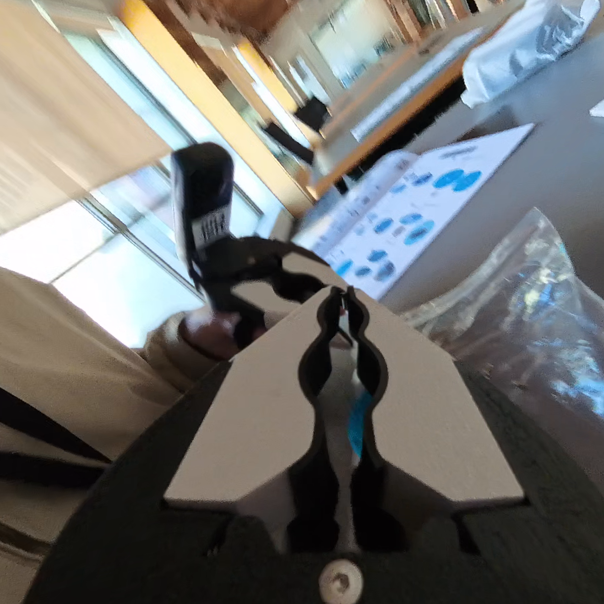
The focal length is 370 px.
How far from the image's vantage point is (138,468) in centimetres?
7.1

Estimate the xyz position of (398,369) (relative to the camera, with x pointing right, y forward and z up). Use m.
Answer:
(0.025, 0.090, -0.017)

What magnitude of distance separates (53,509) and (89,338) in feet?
0.515

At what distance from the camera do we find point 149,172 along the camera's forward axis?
3.772 meters

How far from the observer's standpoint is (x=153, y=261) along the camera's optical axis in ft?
10.053

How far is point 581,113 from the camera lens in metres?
0.335

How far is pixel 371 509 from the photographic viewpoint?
0.649 feet

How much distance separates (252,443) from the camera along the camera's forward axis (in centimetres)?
7.4

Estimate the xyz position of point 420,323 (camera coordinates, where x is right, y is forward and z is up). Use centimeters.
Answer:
(9.7, 28.8, -1.8)

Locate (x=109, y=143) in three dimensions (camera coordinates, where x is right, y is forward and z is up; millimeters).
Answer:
(-1389, 3051, 1154)

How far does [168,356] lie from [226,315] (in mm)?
92

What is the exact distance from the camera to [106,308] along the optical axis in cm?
247.7

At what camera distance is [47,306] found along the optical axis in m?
0.365

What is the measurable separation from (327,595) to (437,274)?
1.008ft

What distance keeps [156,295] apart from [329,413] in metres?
2.803

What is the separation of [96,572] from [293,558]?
30mm

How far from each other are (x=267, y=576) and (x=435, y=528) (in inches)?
1.04

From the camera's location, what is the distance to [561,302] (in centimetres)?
19.2
